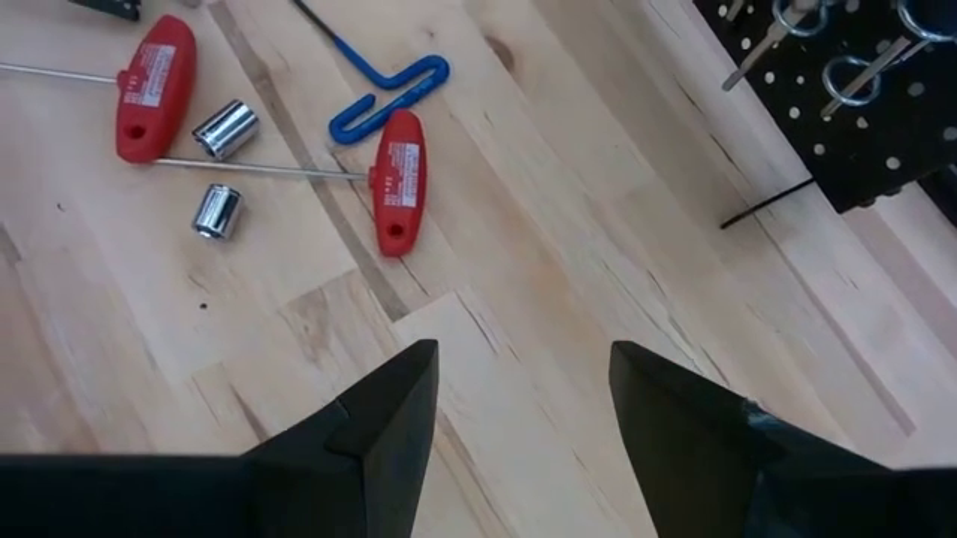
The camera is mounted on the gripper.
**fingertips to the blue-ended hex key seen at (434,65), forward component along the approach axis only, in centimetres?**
19.5

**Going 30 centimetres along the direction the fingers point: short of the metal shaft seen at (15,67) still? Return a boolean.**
false

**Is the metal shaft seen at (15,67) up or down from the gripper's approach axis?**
up

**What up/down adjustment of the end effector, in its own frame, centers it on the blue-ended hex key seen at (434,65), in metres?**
0.069 up

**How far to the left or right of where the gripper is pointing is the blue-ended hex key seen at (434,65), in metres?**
0.037 to the left

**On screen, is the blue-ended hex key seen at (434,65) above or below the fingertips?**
above

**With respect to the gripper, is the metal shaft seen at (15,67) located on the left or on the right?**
left

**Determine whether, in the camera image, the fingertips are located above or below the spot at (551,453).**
above

